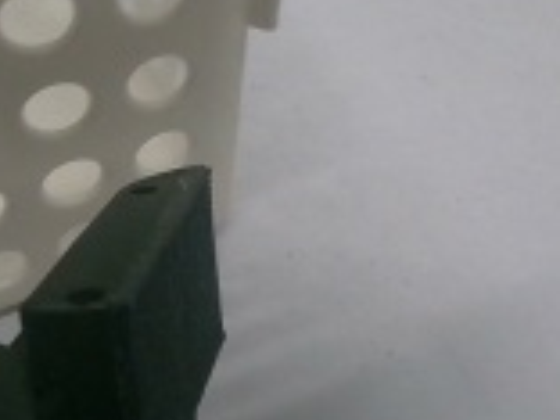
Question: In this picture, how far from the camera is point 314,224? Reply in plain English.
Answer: 0.159 metres, roughly.

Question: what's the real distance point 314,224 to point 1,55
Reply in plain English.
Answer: Roughly 0.076 metres in a straight line.

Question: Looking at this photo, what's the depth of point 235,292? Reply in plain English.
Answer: It's about 0.147 metres away.

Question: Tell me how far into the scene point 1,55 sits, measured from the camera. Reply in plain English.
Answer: Approximately 0.097 metres.

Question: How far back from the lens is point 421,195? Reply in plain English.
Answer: I'd say 0.166 metres.

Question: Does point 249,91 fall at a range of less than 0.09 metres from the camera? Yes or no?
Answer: no

